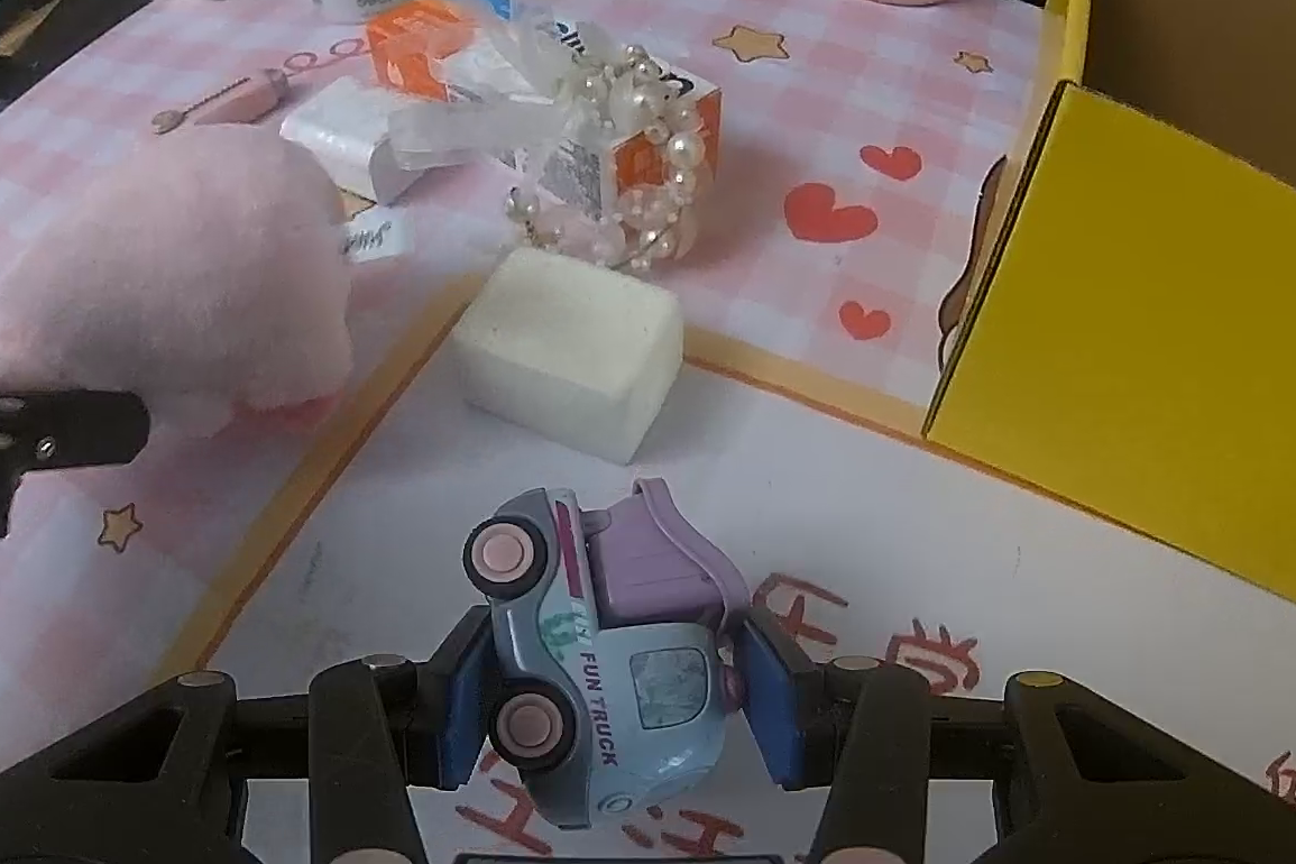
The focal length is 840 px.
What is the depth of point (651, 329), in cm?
21.6
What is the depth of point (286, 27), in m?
0.39
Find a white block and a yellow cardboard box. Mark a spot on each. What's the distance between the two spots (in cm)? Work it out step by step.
White block: at (571, 351), depth ≈ 21.3 cm
Yellow cardboard box: at (1244, 310), depth ≈ 14.1 cm
Offset across the image ≈ 14.6 cm
Depth offset = 21.3 - 14.1 = 7.2 cm
Straight-line distance = √(offset across the image² + depth offset²) = √(14.6² + 7.2²) = 16.3 cm
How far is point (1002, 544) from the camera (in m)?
0.21
